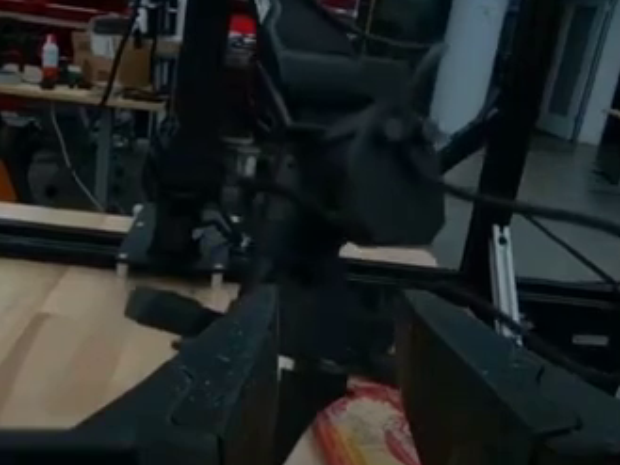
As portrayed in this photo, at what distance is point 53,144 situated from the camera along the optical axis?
2.960 m

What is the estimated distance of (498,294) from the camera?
26.87 inches

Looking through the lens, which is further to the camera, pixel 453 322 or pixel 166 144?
pixel 166 144

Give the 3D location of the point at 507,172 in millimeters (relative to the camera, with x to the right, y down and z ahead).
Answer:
(217, -67, 676)

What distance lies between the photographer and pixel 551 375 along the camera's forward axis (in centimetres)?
7.2

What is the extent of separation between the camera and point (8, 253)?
68.2cm

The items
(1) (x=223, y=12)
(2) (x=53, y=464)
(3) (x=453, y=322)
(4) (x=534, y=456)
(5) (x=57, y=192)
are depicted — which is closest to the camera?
(2) (x=53, y=464)

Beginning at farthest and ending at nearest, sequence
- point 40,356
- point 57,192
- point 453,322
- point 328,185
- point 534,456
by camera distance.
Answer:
point 57,192
point 40,356
point 328,185
point 453,322
point 534,456

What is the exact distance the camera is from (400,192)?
0.329m

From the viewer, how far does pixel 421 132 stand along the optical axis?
0.334 meters

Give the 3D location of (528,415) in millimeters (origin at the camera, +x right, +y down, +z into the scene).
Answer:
(22, 18, 62)

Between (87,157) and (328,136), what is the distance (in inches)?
117.91

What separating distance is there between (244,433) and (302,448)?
0.411 m

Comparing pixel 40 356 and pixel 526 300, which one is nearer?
pixel 40 356

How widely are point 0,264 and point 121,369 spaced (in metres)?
0.249

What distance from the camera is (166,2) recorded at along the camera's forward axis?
2498mm

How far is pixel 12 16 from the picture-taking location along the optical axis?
3.364 m

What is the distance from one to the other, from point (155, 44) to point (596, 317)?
7.829 ft

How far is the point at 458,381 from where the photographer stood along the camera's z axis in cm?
7.7

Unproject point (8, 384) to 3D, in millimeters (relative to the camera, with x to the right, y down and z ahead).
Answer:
(-234, 118, 468)

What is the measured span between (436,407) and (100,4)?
3.866 meters

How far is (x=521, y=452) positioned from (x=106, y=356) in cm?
51.3

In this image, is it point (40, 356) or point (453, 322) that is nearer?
point (453, 322)
